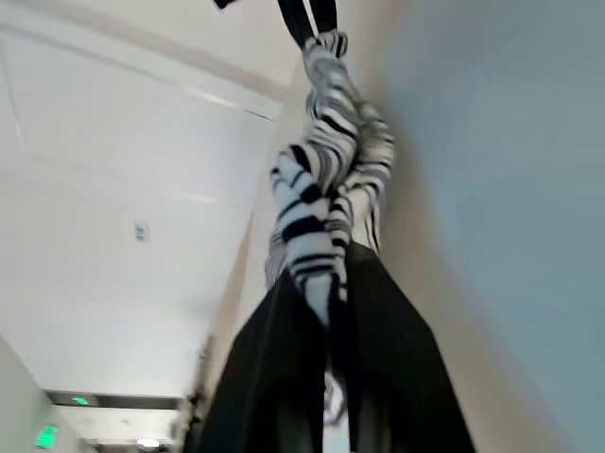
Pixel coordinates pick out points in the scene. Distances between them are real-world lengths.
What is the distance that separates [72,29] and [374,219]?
1305 millimetres

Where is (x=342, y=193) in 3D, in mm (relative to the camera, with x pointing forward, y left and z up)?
(99, -10, 17)

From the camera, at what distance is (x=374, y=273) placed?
2.68 inches

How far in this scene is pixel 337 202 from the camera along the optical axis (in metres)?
0.10

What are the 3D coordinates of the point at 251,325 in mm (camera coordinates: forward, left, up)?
(62, 13, -18)

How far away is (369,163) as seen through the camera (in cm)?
11.4

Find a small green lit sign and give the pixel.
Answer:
(45, 434)

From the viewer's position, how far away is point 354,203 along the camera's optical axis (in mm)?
100

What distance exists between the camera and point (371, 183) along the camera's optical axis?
108 millimetres

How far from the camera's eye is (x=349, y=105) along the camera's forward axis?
12.0 centimetres

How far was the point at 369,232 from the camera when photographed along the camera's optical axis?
0.11 meters

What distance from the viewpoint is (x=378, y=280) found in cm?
6.6
